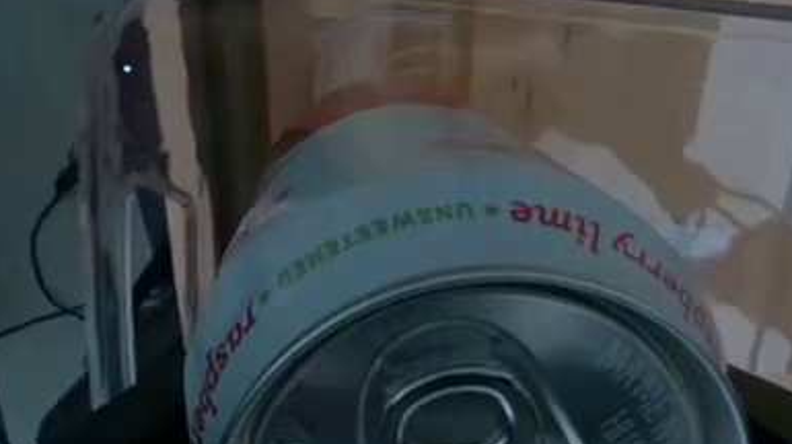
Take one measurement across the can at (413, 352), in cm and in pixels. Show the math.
Physical span: about 5.9 cm
Edge pixels: (192, 352), (718, 352)
Apparent span = 718 - 192 = 526 px
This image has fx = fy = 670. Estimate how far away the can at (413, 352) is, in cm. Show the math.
Depth = focal length * physical span / apparent span = 670 * 5.9 / 526 = 7.5 cm
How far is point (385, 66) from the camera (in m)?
0.184
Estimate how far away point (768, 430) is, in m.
0.071
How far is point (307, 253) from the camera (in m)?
0.074
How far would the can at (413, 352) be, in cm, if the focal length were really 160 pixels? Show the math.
Depth = focal length * physical span / apparent span = 160 * 5.9 / 526 = 1.8 cm
